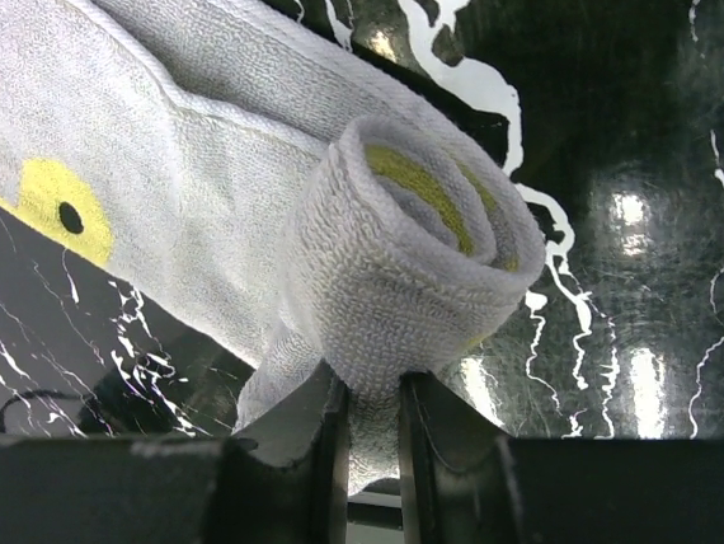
what depth is pixel (x=513, y=104) at
I need it in millimetres. Number only. -> 134
what depth is pixel (x=440, y=282) at
I need it in millimetres. Number only. -> 104
what depth is pixel (x=27, y=20) at
I need it in millimetres. Number only. -> 175
what depth is pixel (x=640, y=503) at
I need it in millimetres. Number only. -> 30
